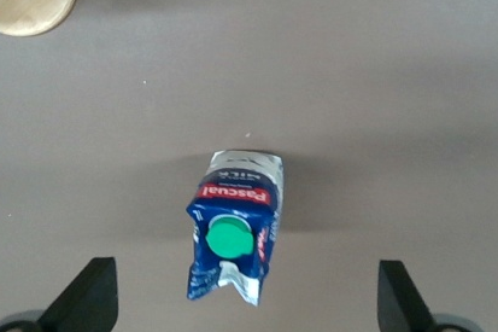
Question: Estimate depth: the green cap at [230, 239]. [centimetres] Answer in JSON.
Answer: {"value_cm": 34.9}

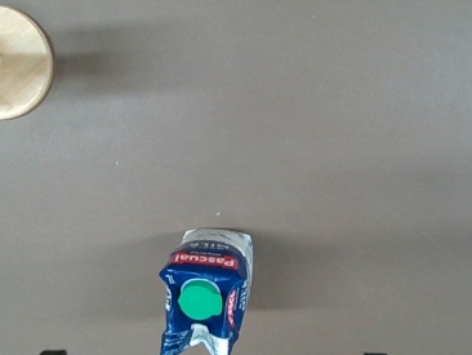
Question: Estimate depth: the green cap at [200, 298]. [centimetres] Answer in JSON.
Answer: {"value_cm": 39.5}

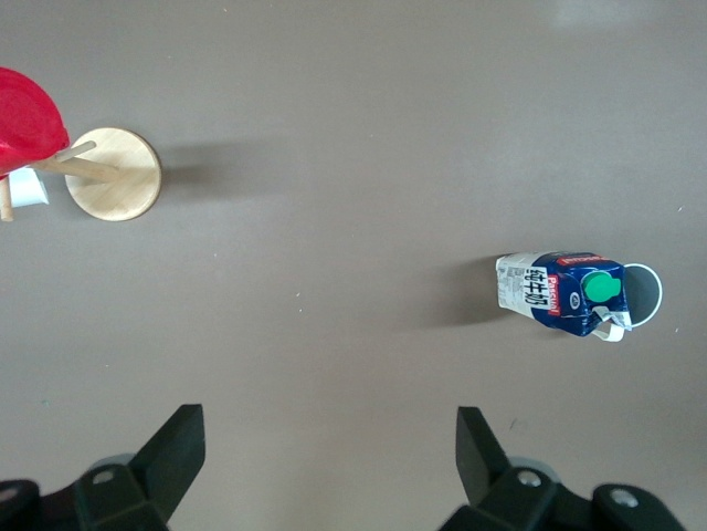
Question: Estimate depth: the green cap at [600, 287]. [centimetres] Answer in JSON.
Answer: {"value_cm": 44.0}

